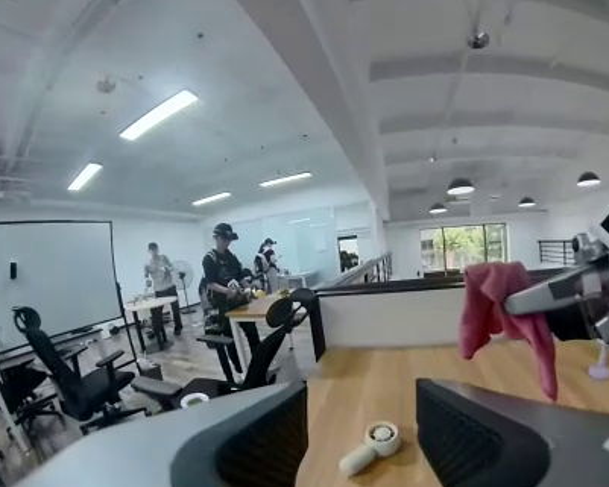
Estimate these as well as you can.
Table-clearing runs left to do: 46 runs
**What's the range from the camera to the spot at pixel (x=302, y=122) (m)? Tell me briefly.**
I'd estimate 4.47 m.

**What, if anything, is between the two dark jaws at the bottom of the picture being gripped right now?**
Nothing, the jaws are apart

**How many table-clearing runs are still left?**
46 runs

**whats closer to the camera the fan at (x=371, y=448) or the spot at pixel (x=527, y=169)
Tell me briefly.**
The fan at (x=371, y=448) is closer.

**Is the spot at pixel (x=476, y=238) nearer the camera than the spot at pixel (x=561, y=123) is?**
No.

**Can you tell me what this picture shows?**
A robot gripper's view of a wooden table with a small white handheld object on it and a pink cloth held by another gripper, in a bright office where people stand at other tables.

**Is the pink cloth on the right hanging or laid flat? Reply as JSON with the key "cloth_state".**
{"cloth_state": "hanging"}

